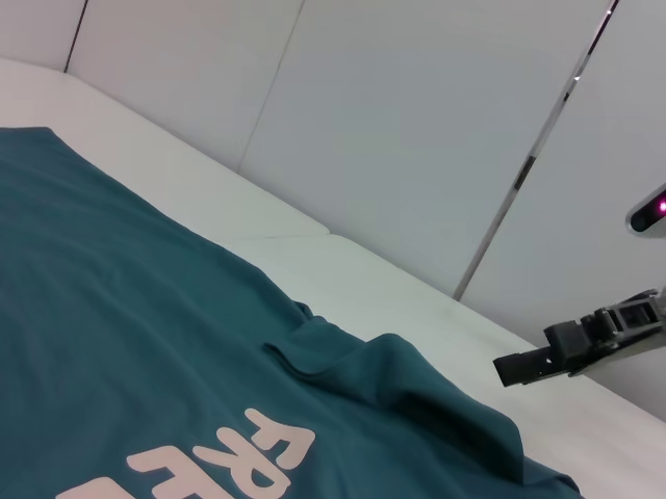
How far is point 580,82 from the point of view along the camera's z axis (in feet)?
2.449

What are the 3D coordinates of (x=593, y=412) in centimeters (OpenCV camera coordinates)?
(26.9, 16.0, 64.4)

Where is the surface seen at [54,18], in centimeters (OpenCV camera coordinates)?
(-43.4, -37.8, 102.4)

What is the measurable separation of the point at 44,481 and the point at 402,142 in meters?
0.664

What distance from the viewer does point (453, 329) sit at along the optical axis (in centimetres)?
70.5

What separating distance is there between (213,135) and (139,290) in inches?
22.25

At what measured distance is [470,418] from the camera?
0.430m

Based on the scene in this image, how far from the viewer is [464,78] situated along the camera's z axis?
80.2 cm

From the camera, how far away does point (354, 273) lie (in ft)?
2.432

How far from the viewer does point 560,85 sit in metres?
0.756

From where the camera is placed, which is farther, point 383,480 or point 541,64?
point 541,64

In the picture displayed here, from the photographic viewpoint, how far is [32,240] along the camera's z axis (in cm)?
46.4

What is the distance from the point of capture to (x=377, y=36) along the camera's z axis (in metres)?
0.846

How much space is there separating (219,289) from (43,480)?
0.263 m

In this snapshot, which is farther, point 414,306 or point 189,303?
point 414,306

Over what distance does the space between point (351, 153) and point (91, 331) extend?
0.557 metres

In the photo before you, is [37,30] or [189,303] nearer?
[189,303]

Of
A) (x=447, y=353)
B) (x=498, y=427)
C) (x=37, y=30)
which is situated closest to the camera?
(x=498, y=427)

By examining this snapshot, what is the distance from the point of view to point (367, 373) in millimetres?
457

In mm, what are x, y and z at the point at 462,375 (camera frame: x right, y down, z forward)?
(126, 113, 586)

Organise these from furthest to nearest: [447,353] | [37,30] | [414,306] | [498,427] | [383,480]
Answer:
[37,30] > [414,306] > [447,353] > [498,427] > [383,480]

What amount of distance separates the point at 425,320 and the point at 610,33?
391 millimetres

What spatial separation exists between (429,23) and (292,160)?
10.37 inches
